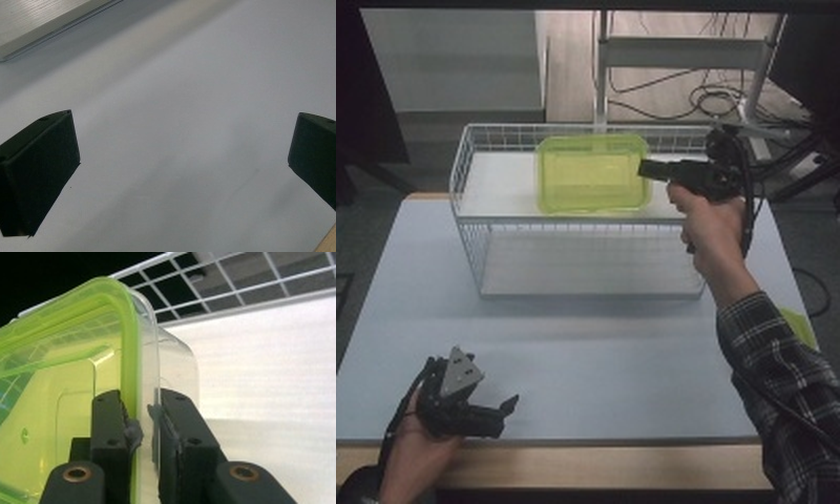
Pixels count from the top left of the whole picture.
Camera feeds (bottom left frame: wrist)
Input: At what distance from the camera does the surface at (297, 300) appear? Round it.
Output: I'd estimate 8 inches.
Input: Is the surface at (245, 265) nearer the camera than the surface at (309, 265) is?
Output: nope
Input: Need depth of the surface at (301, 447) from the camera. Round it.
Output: Roughly 6 inches from the viewpoint.
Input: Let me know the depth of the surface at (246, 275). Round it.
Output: The surface at (246, 275) sits about 67 inches away.
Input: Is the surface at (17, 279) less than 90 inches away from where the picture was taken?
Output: yep
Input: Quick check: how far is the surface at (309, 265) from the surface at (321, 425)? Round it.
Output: About 60 inches, straight-line.
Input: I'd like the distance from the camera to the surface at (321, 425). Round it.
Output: It's roughly 6 inches from the lens.
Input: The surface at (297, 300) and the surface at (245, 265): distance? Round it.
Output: It comes to 66 inches.
